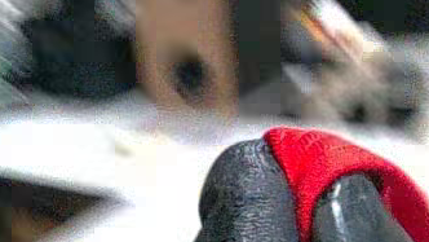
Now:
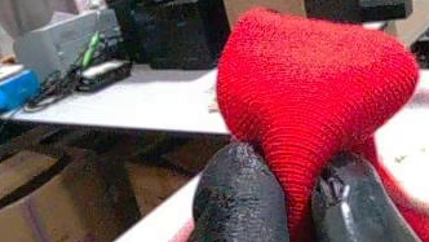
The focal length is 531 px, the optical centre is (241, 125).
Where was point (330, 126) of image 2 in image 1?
moved
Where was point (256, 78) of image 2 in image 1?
moved
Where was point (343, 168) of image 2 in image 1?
on the gripper
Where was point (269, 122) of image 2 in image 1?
moved
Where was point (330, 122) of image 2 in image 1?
moved
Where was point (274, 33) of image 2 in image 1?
moved
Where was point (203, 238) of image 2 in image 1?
on the gripper
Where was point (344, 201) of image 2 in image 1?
on the gripper
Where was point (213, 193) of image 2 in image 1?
on the gripper
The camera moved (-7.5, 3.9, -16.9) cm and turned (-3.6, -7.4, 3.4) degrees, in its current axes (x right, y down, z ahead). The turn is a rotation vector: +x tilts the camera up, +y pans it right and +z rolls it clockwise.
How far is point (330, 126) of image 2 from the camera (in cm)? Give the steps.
Same point in image 1: it moved, so can't triangulate
Depth ≈ 8.3 cm
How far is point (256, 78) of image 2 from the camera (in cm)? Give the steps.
Same point in image 1: it moved, so can't triangulate
Depth ≈ 9.3 cm
